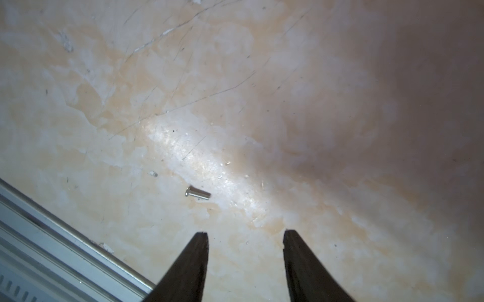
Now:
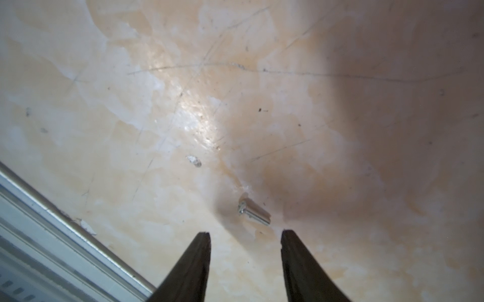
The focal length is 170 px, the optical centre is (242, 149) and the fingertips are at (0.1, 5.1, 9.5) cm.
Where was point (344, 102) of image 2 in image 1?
[211, 109]
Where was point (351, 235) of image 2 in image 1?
[266, 187]
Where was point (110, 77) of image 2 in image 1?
[101, 144]
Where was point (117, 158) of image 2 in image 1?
[114, 189]
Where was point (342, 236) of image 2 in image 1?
[261, 191]
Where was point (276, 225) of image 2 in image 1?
[217, 199]
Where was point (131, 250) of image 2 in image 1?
[137, 257]
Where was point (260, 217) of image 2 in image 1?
[203, 196]
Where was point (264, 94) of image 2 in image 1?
[171, 122]
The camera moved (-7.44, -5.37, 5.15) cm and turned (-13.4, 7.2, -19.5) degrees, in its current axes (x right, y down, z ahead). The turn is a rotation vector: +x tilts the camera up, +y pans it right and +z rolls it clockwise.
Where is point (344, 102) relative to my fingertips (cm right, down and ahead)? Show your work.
Same point in image 1: (211, 109)
Lens distortion: small
Corrected for the turn = (211, 109) rotated by (13.4, -7.2, 19.5) degrees = (209, 49)
Shift in x = 209 - 344 = -135 px
Pixels from centre = 209 - 242 = -33 px
Depth = (focal length * move right - pixels from centre * move ahead) / shift = (170 * (-7.44) - (-33) * 5.15) / (-135) = (-1264.8 - (-169.95)) / (-135) = -1094.85 / (-135) = 8.1 cm
Right of the camera = (x - centre x) * depth / focal length = (344 - 242) * 8.1 / 170 = 4.9 cm
Down from the camera = (y - centre y) * depth / focal length = (102 - 149) * 8.1 / 170 = -2.2 cm
Offset = (right, down, depth) - fingertips = (4.9, -2.2, 8.1) - (0.1, 5.1, 9.5) = (4.8, -7.3, -1.4) cm
Would closing now pinch that exact spot? no
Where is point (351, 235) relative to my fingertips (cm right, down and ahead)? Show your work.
Same point in image 1: (266, 187)
Lens distortion: small
Corrected for the turn = (266, 187) rotated by (13.4, -7.2, 19.5) degrees = (237, 149)
Shift in x = 237 - 351 = -114 px
Pixels from centre = 237 - 242 = -5 px
Depth = (focal length * move right - pixels from centre * move ahead) / shift = (170 * (-7.44) - (-5) * 5.15) / (-114) = (-1264.8 - (-25.75)) / (-114) = -1239.05 / (-114) = 10.9 cm
Right of the camera ≈ 7.0 cm
Down from the camera ≈ 5.1 cm
Offset = (right, down, depth) - fingertips = (7.0, 5.1, 10.9) - (0.1, 5.1, 9.5) = (6.9, 0.0, 1.4) cm
Would closing now pinch that exact spot? no
